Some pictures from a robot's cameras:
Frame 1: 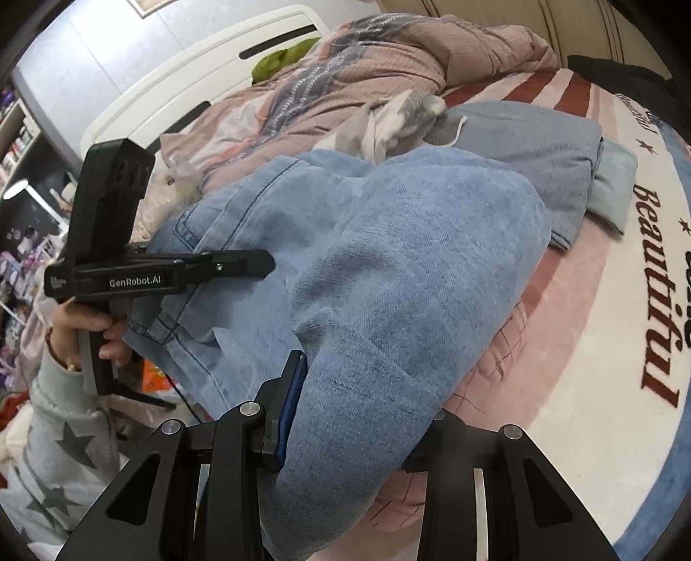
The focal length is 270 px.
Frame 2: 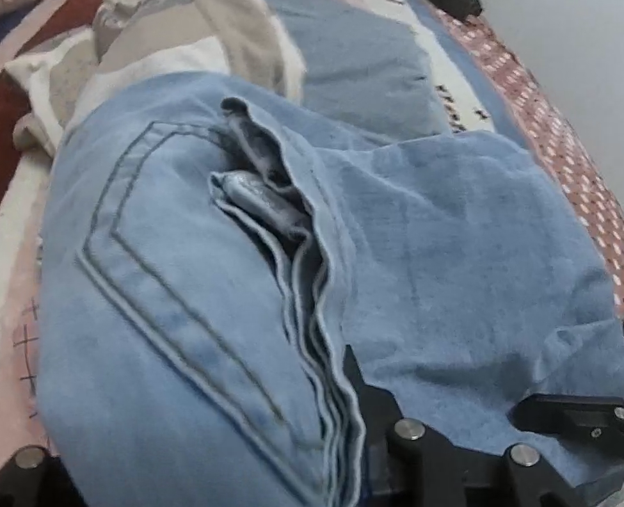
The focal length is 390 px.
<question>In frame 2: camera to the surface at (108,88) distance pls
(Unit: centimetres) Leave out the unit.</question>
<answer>13.6</answer>
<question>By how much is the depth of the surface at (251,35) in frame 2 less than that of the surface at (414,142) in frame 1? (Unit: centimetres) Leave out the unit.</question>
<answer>9.7</answer>
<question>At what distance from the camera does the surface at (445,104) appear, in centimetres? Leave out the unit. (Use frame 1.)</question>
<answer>28.6</answer>
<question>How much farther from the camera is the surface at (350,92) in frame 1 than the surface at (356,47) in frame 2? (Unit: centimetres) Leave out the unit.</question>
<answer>14.4</answer>
